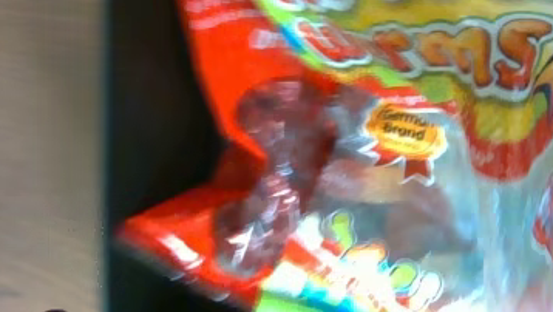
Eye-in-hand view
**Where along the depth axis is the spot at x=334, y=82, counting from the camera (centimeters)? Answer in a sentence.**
In camera coordinates, the spot at x=334, y=82 has a depth of 15.2 centimeters.

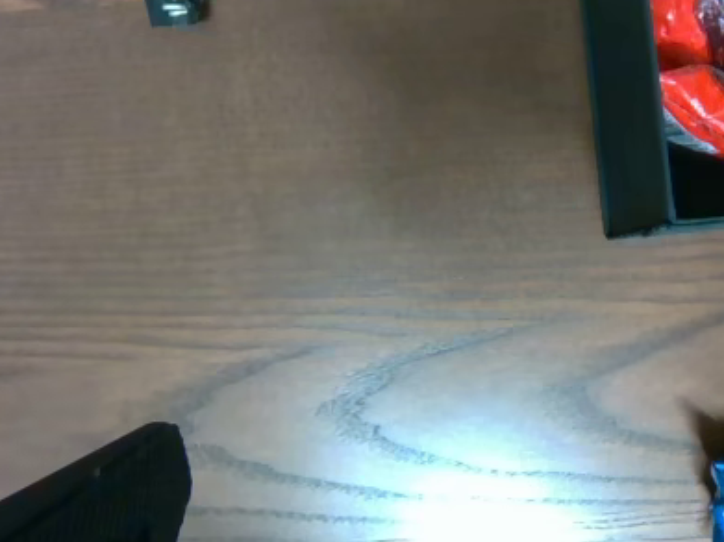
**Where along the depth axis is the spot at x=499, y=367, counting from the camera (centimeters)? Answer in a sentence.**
In camera coordinates, the spot at x=499, y=367 has a depth of 29.2 centimeters.

